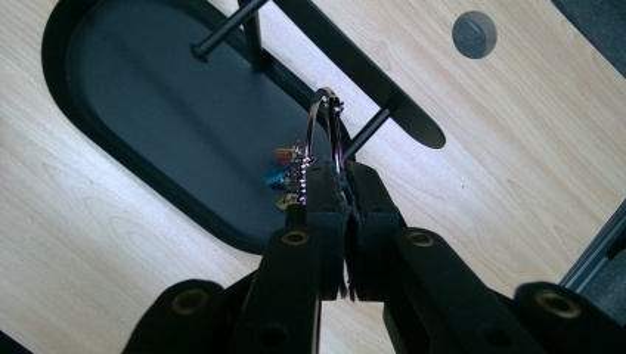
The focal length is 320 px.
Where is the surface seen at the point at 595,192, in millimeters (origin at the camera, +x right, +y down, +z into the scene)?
(314, 18, 353)

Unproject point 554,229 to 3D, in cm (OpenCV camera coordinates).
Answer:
(26.5, 5.8, 34.8)

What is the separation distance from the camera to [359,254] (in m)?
0.082

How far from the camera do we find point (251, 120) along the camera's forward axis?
306mm

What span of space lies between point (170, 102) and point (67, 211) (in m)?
0.138

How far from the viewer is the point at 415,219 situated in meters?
0.330

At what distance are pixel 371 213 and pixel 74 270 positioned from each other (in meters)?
0.328

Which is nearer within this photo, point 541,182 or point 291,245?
point 291,245

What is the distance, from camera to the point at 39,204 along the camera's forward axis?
0.291 metres

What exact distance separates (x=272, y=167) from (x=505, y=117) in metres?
0.251

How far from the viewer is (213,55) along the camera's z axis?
11.84 inches

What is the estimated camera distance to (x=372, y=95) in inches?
5.36

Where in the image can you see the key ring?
[325,136]

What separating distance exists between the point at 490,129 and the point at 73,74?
16.17 inches

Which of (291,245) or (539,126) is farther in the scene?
(539,126)

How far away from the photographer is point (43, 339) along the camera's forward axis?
0.965ft

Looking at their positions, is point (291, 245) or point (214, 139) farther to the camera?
point (214, 139)

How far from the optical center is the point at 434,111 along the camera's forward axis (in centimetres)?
33.0
